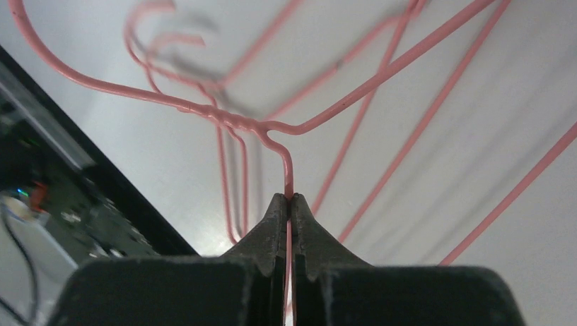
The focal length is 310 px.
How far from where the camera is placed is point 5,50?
33.4 cm

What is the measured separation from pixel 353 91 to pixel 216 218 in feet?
0.570

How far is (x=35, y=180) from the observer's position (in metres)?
0.344

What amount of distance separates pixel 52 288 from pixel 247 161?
1.218ft

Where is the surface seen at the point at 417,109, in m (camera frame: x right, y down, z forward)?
(0.089, -0.037, 0.209)

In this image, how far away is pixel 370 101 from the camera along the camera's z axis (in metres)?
0.218

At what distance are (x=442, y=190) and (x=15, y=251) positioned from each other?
545 mm

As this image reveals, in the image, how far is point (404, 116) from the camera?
213 mm

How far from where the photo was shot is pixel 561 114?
182 millimetres

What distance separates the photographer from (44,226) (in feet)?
1.255

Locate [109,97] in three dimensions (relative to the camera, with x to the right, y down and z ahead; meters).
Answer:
(-0.176, -0.064, 0.300)

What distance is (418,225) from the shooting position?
0.756 feet

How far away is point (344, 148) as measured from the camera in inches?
9.21

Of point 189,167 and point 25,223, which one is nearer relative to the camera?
point 189,167

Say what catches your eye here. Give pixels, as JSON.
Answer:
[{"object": "pink hanger", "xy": [203, 111]}]

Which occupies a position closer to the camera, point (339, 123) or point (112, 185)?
point (339, 123)

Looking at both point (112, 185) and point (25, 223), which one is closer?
point (112, 185)

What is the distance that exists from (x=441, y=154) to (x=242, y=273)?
21.1 cm
